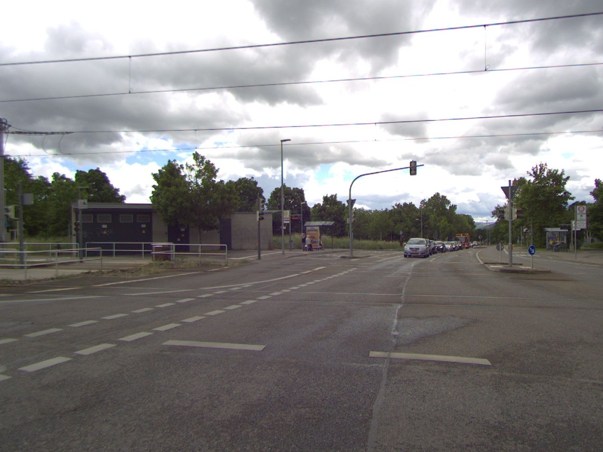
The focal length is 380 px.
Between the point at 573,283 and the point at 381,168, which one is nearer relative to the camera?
the point at 573,283

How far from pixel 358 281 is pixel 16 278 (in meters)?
11.5

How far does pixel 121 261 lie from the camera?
66.4 feet

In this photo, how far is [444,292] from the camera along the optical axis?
33.1 feet

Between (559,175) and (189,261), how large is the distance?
51.1 meters

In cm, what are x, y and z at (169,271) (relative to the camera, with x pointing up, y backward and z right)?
(-176, -1537, -528)

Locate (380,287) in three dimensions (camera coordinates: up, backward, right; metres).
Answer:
(-1.74, -11.20, 2.33)

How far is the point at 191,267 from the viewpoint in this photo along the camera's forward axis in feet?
57.8

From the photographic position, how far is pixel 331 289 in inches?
421

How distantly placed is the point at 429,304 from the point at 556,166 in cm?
5199

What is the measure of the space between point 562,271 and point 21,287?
63.8 ft

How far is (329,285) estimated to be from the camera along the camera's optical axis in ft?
38.3

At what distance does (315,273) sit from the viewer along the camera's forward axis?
15021 millimetres

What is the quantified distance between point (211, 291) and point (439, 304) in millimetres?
5791

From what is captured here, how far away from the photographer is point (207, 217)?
28.4 m

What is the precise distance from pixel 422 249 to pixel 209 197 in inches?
655

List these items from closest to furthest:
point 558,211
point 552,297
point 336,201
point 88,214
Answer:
point 552,297 < point 88,214 < point 558,211 < point 336,201

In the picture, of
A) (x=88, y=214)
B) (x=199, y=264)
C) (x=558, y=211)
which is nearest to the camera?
(x=199, y=264)

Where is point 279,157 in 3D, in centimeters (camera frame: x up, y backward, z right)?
(477, -2762, -157)

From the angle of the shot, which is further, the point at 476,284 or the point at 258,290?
the point at 476,284

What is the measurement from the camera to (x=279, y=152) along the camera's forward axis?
27.6m

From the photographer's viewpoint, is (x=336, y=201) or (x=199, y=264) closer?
(x=199, y=264)

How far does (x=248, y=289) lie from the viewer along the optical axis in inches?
425
